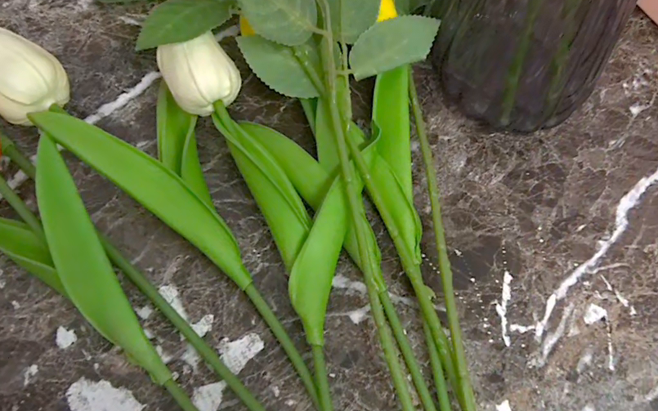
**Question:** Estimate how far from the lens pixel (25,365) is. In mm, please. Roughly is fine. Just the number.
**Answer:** 255

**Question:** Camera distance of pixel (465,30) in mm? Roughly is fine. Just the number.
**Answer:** 286

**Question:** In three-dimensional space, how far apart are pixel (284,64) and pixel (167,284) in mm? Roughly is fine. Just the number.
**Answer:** 119

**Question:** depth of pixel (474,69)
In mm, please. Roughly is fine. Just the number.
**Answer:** 292

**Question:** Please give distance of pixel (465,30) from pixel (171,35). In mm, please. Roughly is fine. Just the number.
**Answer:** 143

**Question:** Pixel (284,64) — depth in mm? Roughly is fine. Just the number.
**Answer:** 295

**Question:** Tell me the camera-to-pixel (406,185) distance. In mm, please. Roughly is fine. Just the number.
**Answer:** 288

